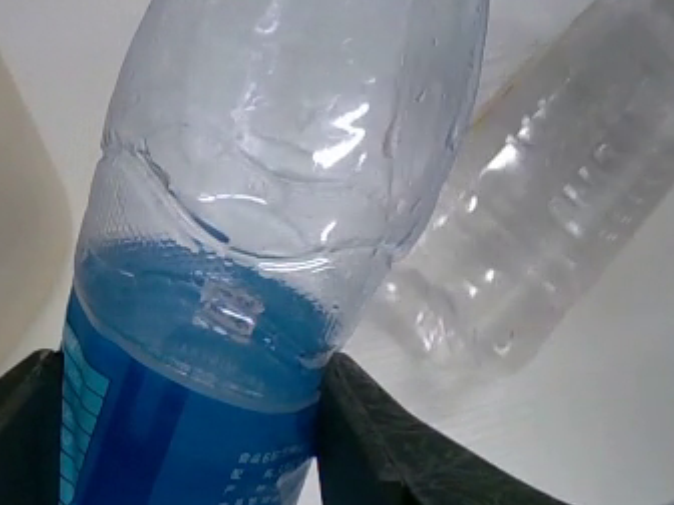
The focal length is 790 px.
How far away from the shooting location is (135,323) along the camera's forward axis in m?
0.125

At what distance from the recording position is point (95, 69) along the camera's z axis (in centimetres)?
38.5

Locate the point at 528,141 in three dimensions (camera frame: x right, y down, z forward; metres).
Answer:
(0.095, -0.056, 0.418)

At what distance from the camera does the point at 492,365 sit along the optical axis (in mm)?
397

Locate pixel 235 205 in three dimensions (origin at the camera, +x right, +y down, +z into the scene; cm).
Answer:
(-1.9, -0.9, 14.8)

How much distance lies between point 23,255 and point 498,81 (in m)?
0.262

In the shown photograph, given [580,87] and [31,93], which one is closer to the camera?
[31,93]

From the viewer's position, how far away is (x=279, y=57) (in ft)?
0.522

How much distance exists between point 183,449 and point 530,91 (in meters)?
0.344

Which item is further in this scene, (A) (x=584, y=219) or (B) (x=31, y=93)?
(A) (x=584, y=219)

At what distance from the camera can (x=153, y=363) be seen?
12.1 cm

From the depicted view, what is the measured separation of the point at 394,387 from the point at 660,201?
0.551ft

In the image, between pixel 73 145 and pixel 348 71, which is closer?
pixel 348 71

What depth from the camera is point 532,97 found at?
0.423 m

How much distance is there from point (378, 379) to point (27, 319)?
16.9cm

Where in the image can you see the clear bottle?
(578, 171)

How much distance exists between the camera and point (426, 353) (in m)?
0.392

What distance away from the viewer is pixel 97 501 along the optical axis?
0.125 m
